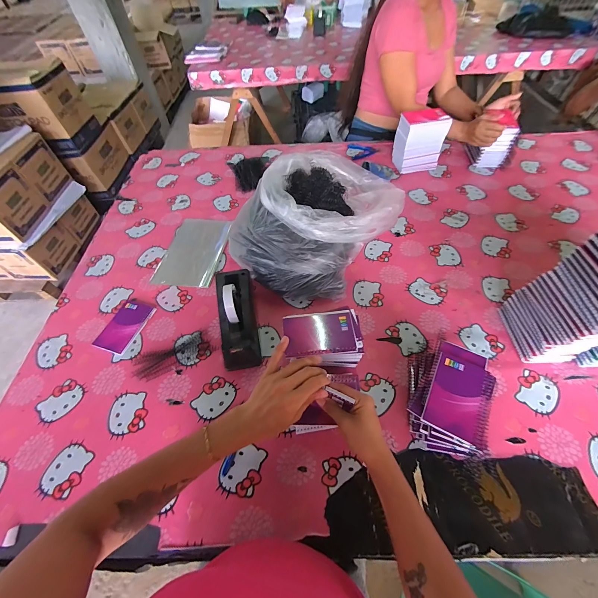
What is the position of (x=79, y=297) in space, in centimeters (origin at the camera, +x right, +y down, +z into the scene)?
(-58.0, -0.4, 74.1)

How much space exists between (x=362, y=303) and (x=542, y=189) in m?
0.766

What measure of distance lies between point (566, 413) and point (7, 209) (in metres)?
2.447

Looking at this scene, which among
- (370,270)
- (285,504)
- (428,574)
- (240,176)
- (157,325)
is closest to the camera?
(428,574)

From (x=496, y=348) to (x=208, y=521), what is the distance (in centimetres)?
65.3

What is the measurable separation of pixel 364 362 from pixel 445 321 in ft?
0.737

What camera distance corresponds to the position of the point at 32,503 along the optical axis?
1.605 feet

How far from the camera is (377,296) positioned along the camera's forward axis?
0.704 m

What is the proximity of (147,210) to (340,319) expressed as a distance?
0.796 meters

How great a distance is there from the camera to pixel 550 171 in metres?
0.973

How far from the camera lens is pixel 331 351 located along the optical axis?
50.5cm

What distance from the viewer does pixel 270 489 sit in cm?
48.6

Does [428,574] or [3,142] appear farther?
[3,142]

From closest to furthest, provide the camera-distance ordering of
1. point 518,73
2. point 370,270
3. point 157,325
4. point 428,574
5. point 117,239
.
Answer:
point 428,574, point 157,325, point 370,270, point 117,239, point 518,73

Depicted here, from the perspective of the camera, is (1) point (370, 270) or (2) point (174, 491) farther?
(1) point (370, 270)

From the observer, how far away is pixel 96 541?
31.1 cm

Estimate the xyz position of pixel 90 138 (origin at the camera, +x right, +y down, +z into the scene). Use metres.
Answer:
(-1.552, -1.194, 2.087)

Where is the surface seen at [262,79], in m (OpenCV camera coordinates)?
(-0.238, -1.436, 1.836)

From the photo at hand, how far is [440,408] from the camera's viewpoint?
1.483 ft

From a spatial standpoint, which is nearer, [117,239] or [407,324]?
[407,324]

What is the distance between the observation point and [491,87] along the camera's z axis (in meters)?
2.010

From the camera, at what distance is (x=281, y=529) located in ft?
1.493

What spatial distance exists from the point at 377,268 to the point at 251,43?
97.07 inches
